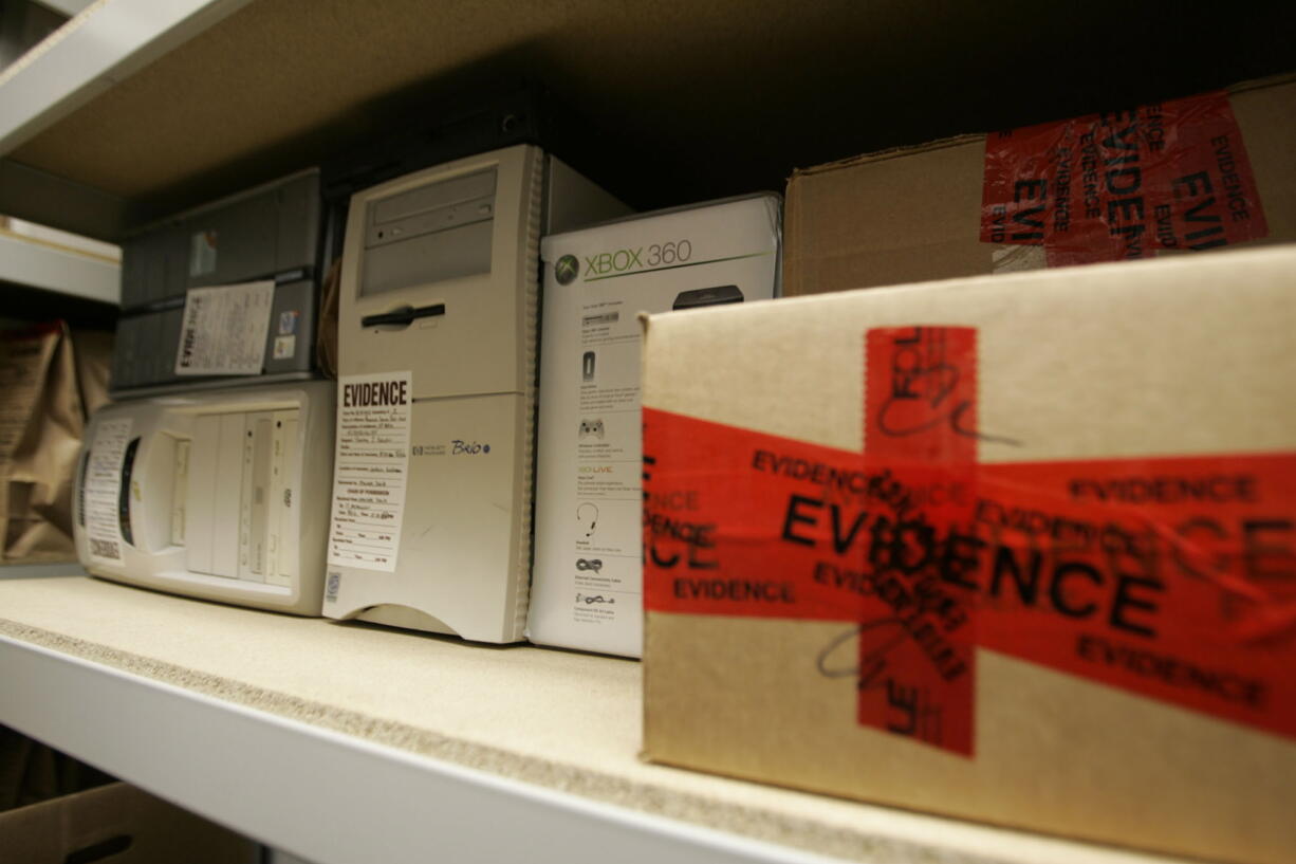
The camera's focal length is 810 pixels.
Operator: What's the as-the-crow-flies distance from the drive slot at pixel (276, 496) to the dark gray computer tower at pixel (230, 270), in m?
Robot: 0.23
Operator: How wide is the sticker on computer case at pixel (370, 470) where the fingers would close on it, in m?
Robot: 0.06
Operator: I need the width of the dark gray computer tower. (Unit: m)
Robot: 0.19
Operator: The length of the drive slot at pixel (276, 496) is what, in m?
Robot: 0.14
